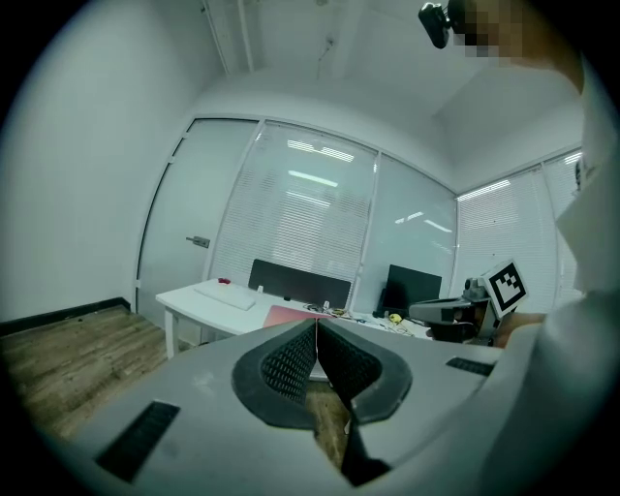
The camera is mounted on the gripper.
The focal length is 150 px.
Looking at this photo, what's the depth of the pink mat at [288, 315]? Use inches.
31.6in

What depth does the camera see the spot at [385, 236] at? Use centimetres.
124.3cm

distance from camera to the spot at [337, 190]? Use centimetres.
122.3cm

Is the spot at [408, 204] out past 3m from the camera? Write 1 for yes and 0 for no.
0

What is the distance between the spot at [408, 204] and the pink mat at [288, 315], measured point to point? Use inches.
58.0in

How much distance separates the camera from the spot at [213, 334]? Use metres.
1.004m

